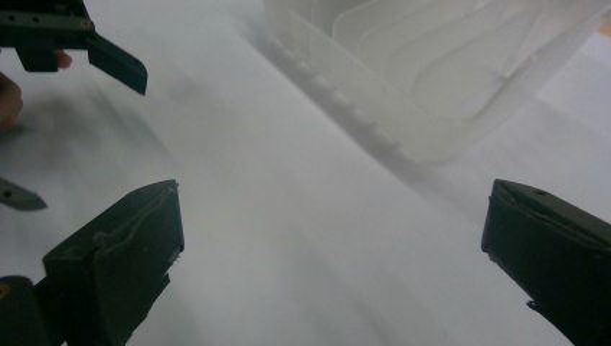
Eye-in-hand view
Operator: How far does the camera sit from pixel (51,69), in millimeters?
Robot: That's 200 mm.
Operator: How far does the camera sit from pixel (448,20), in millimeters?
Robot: That's 304 mm.
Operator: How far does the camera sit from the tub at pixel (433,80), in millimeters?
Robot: That's 276 mm.
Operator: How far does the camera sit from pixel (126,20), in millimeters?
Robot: That's 335 mm.
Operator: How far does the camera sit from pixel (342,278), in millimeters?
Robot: That's 185 mm.
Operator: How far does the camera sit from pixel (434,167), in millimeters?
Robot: That's 226 mm.
